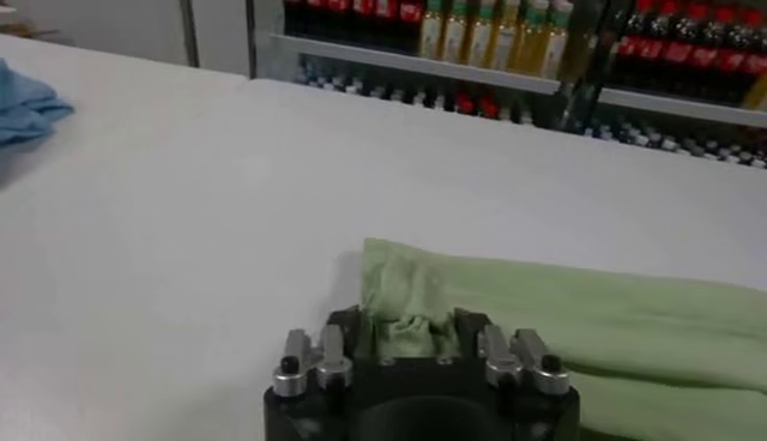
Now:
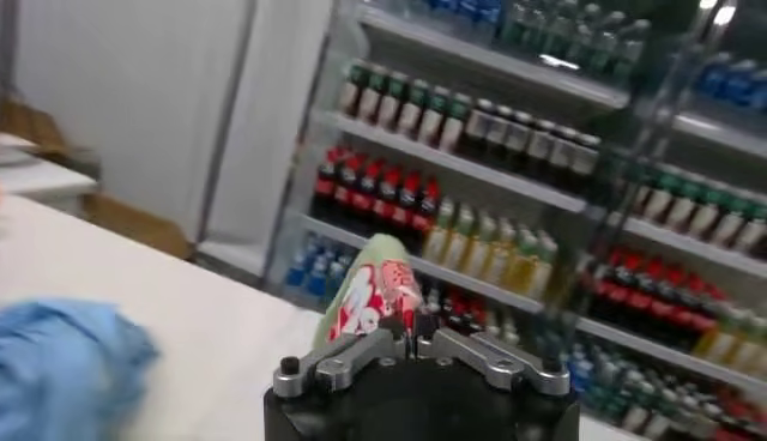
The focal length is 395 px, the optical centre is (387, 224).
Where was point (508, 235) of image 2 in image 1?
[513, 4]
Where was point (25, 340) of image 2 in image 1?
out of view
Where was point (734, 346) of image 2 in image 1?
out of view
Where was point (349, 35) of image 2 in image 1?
out of view
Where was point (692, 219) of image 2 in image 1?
out of view
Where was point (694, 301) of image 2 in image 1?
[749, 40]
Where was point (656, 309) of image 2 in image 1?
[698, 60]
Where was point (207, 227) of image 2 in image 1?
hidden
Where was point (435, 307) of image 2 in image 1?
[441, 112]
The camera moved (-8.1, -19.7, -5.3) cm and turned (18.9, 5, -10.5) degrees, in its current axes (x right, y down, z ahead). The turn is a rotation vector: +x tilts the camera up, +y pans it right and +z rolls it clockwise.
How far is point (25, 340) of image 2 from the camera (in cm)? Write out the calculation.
Same point in image 1: out of view, so can't triangulate
Depth by eye ≈ 35.6 cm
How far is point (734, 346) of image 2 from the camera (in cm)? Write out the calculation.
Same point in image 1: out of view, so can't triangulate
Depth by eye ≈ 127.4 cm
